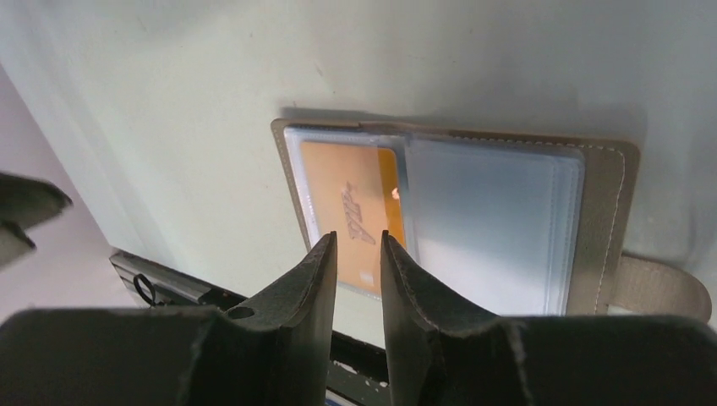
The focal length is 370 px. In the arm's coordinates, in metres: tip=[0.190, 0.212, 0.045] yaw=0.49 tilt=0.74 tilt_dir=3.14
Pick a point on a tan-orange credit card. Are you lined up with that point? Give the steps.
Tan-orange credit card: at (352, 171)
Where the gripper would land, going straight down: (393, 216)
Offset right in the picture ~ -0.024 m
Offset up in the picture ~ 0.015 m
Picture right, in the arm's axes = (cos(yaw), sin(yaw)) = (cos(0.49), sin(0.49)) = (0.882, 0.471)
Picture up, in the arm's axes = (-sin(yaw), cos(yaw)) = (-0.471, 0.882)
Move = offset right * picture right + offset up * picture up = -0.024 * (0.882, 0.471) + 0.015 * (-0.471, 0.882) = (-0.028, 0.002) m
Goal = tip + move = (0.190, 0.212) + (-0.028, 0.002) = (0.162, 0.214) m
Distance to move = sqrt((-0.028)**2 + 0.002**2) = 0.028 m
Lined up (within 0.02 m)? 0.028 >= 0.02, so no
